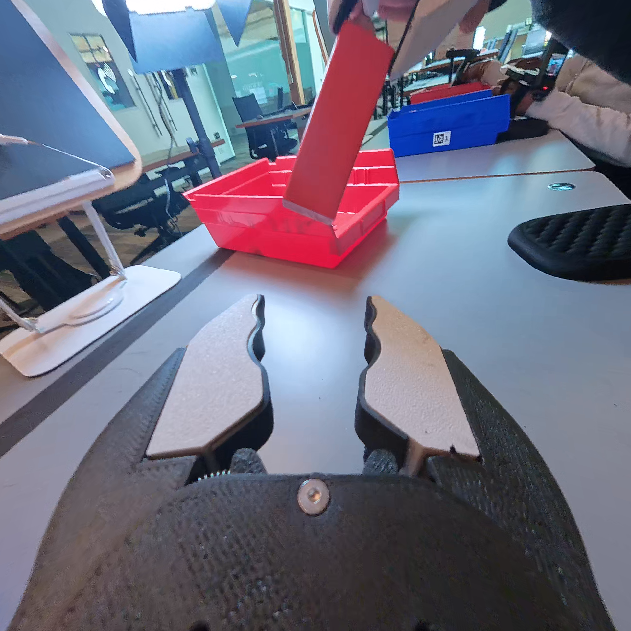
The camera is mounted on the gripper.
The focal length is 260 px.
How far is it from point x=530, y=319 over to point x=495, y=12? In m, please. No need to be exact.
It comes to 6.53 m.
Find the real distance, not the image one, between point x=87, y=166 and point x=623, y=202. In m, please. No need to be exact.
0.72 m
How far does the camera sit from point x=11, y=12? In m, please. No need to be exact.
Somewhere near 0.31 m.
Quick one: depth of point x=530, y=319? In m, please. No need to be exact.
Approximately 0.25 m.
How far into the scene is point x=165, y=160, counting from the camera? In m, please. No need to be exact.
1.62 m.
